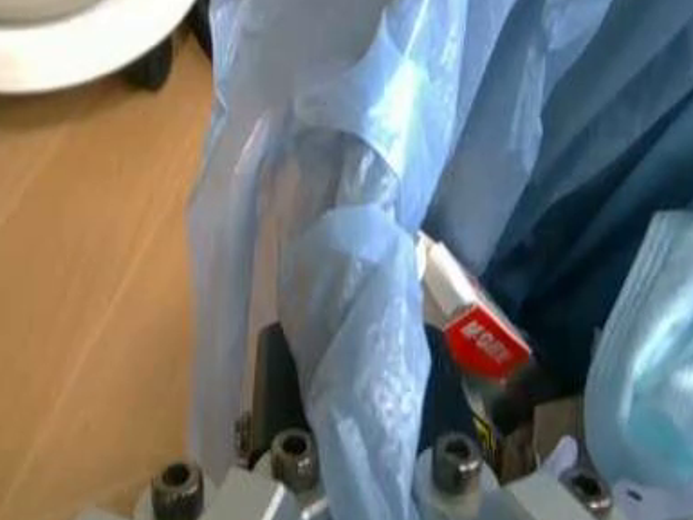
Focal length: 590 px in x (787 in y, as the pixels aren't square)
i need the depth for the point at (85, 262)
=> 0.558 m, roughly.
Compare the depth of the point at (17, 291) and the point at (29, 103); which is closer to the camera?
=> The nearer one is the point at (17, 291).
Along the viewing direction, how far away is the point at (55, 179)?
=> Maybe 0.598 m.
